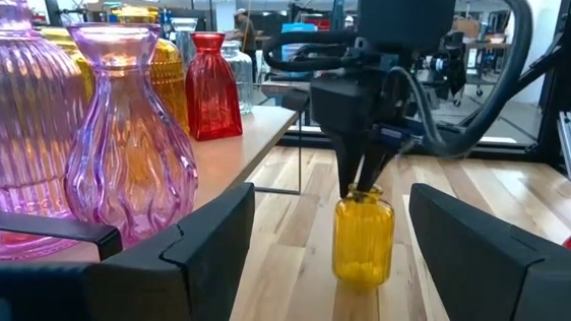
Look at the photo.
Would the yellow vase seen at column 364, row 215 lead if the pink vase seen at column 132, row 167 and the yellow vase seen at column 364, row 215 got reeled in toward the camera together?
Answer:
no
If x increases rightward in the image, is the image x of the pink vase seen at column 132, row 167 minus the image x of the yellow vase seen at column 364, row 215 negative or positive?
Answer:
negative
To push the pink vase seen at column 132, row 167 off the farther of the photo's left and right edges, which side of it do I poke, right or left?
Answer:
left
